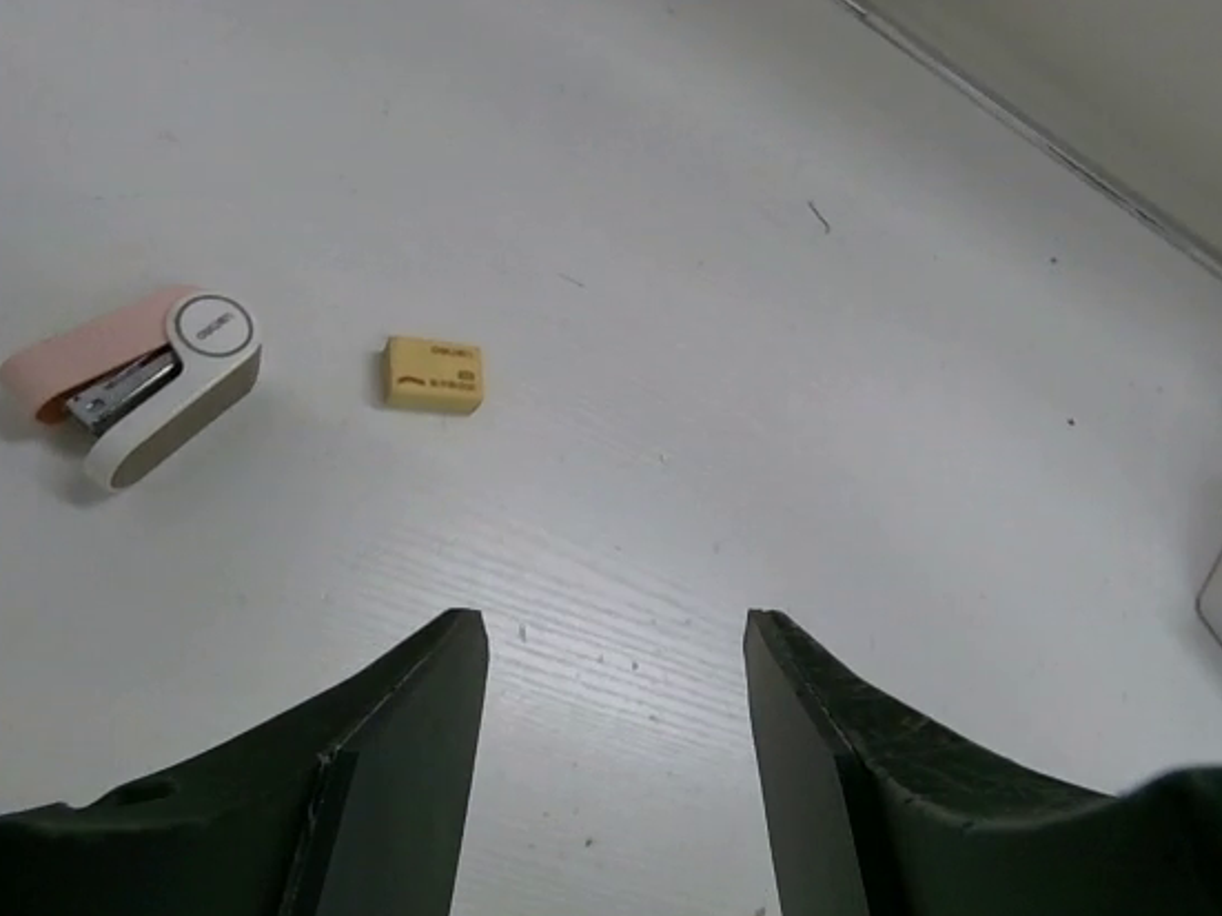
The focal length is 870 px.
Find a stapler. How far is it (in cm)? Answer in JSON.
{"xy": [145, 387], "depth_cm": 24.7}
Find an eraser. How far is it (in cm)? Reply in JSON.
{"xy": [435, 371], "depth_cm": 29.9}
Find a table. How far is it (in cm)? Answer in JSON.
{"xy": [819, 320], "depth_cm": 41.2}
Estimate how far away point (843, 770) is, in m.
0.080
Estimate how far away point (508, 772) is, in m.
0.282
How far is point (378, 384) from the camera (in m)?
0.301
